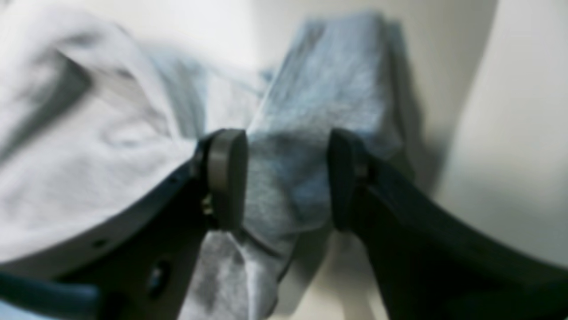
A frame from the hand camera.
- distance from camera to the surface at (399,306)?
- 6.8 cm
- Range to the surface at (536,204)?
- 12.4 cm
- Guess how far the surface at (522,104) is from the lens.
- 13.4 cm
- Quick one: the surface at (136,214) or the surface at (443,77), which is farther out from the camera?
- the surface at (443,77)
- Could you estimate how far the surface at (178,234) is from the camera?
- 7.5 cm
- How far does the camera sit from the surface at (212,48)?
- 20.3 cm
